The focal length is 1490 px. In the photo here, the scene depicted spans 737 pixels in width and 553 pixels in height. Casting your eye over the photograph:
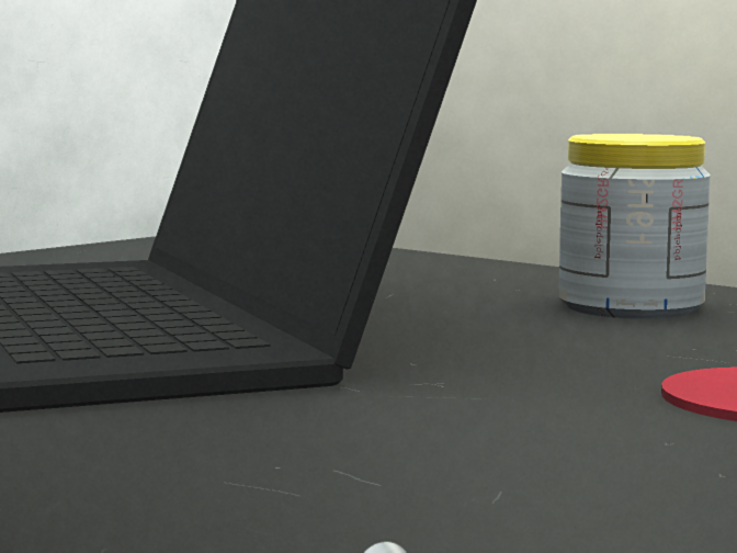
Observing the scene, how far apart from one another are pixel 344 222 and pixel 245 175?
0.529 feet

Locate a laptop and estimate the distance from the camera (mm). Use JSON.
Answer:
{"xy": [229, 233], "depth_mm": 812}

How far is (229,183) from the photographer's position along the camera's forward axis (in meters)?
0.839

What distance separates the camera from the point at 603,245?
80.6 cm

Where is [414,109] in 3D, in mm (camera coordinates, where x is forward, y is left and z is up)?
(642, -20, 72)

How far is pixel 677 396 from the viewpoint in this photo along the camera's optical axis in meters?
0.606

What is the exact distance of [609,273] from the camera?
806 mm

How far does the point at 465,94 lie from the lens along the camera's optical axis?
1.073 meters

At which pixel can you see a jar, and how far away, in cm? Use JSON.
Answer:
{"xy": [634, 226], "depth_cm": 79.8}

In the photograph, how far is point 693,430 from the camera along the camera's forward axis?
22.31 inches

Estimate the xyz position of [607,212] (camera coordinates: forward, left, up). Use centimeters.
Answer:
(80.2, -12.9, 3.5)

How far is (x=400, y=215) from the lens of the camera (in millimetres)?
638

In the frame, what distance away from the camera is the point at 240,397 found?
0.616 meters

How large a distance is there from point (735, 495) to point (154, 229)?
0.748 m

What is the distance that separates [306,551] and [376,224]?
0.239 m
